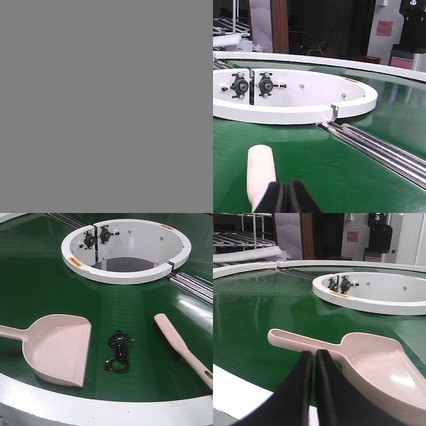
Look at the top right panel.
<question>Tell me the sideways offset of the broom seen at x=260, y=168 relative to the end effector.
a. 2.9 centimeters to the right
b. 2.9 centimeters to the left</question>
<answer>b.</answer>
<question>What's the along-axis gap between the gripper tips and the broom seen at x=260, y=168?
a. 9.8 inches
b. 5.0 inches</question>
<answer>a.</answer>
